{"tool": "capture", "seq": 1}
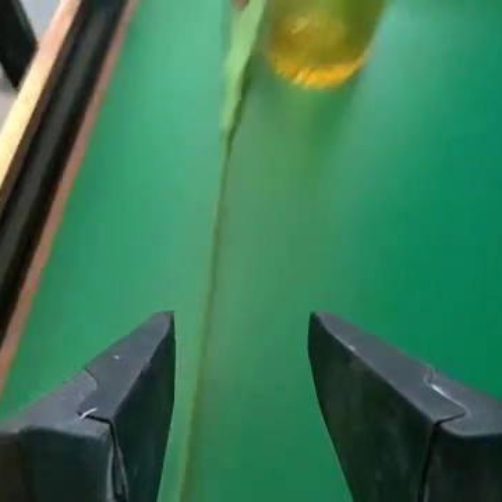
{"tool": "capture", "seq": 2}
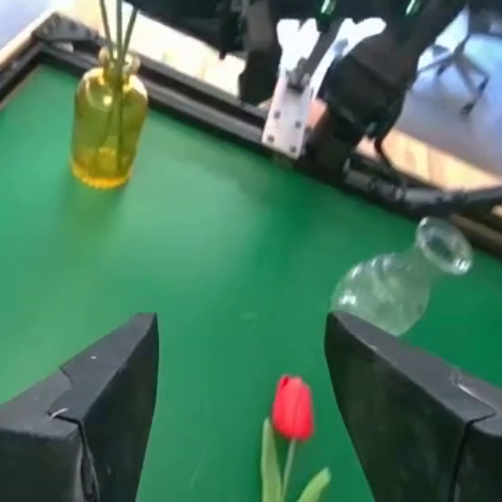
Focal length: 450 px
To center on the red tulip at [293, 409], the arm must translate right.
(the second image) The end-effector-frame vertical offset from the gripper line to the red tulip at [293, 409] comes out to 6.9 inches down.
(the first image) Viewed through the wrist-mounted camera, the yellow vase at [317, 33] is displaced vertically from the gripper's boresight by 3.3 inches up.
